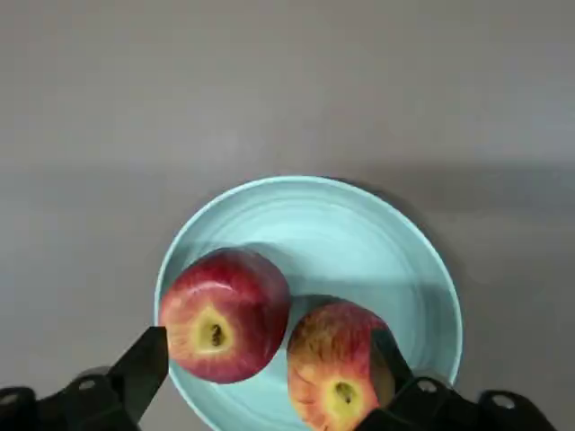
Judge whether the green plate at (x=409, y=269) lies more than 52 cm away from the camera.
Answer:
Nope.
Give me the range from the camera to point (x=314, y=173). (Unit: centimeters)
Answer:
~23.7 cm.
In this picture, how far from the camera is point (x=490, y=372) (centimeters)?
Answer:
~23.2 cm.
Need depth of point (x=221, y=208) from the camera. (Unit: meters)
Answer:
~0.234 m.
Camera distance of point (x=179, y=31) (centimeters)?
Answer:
~24.1 cm.
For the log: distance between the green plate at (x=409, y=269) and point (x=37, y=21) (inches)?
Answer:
~12.7 in.
